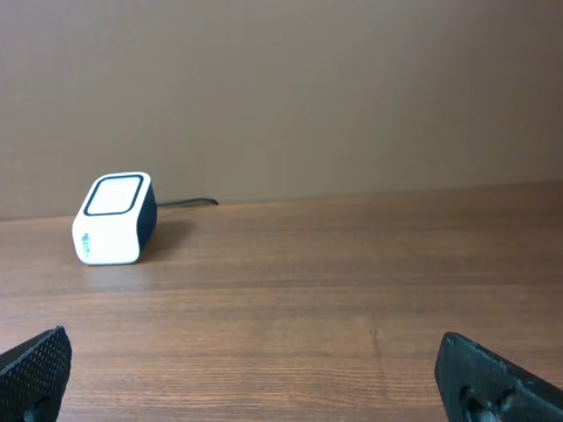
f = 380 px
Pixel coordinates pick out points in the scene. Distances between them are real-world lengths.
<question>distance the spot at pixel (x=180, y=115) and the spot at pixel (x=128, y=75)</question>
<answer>94 mm</answer>
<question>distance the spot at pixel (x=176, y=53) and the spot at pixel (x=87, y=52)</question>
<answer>133 mm</answer>
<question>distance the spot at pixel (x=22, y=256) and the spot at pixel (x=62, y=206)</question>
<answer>141 mm</answer>
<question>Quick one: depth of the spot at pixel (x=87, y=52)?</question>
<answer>536 mm</answer>
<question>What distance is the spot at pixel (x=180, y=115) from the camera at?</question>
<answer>580 mm</answer>
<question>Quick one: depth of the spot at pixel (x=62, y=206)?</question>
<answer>650 mm</answer>
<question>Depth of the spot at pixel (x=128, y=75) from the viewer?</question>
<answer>552 mm</answer>
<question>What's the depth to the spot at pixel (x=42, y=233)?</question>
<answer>596 mm</answer>
